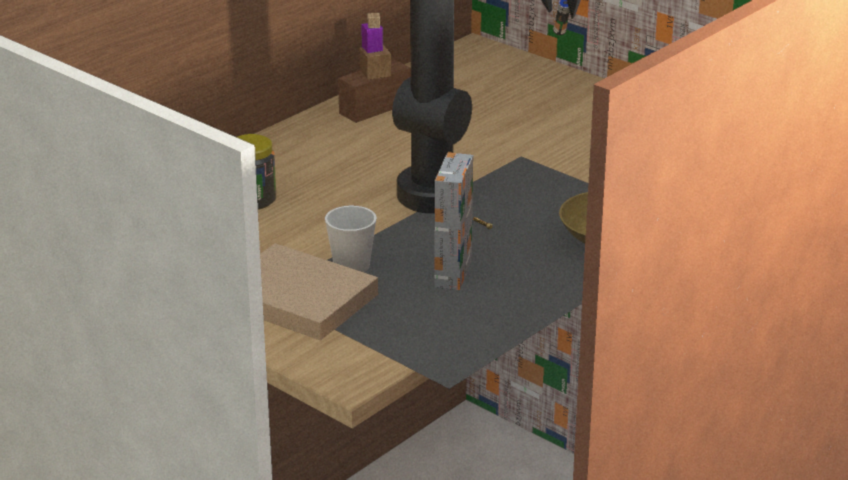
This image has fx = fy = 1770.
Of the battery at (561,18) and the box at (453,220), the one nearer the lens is the box.
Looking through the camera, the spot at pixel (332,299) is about 242 cm away.
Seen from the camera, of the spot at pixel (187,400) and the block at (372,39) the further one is the block at (372,39).
